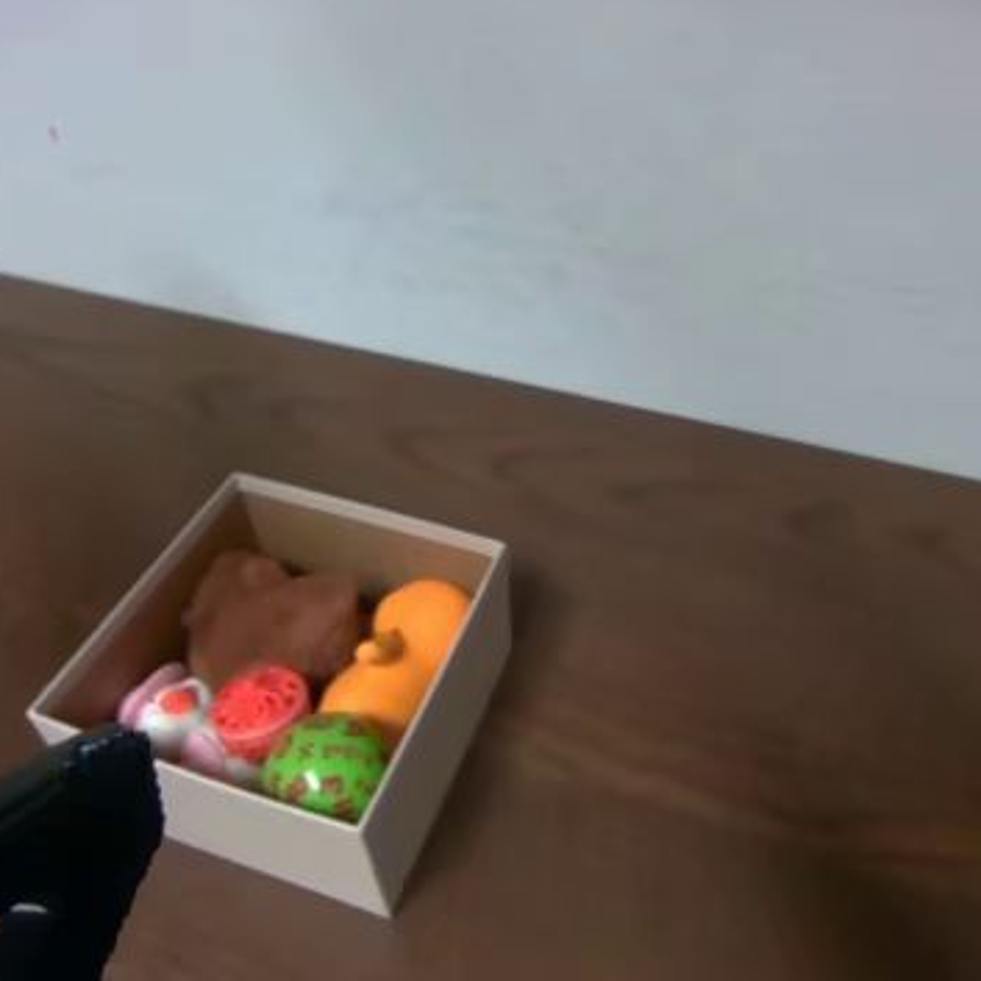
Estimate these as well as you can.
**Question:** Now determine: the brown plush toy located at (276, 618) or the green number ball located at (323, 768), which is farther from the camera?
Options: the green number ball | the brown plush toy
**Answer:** the brown plush toy

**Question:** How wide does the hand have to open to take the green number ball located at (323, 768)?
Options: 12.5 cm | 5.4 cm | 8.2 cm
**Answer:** 5.4 cm

